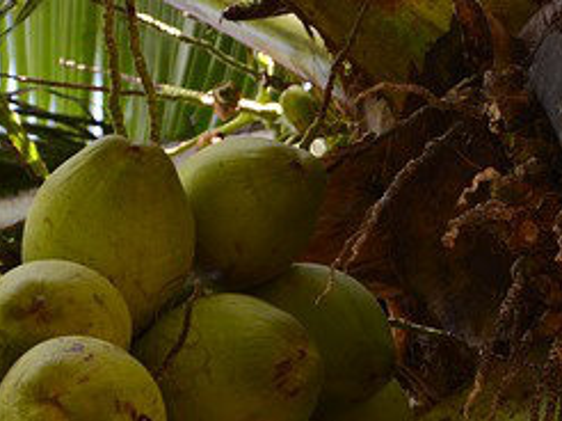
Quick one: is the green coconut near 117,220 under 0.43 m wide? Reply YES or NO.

YES

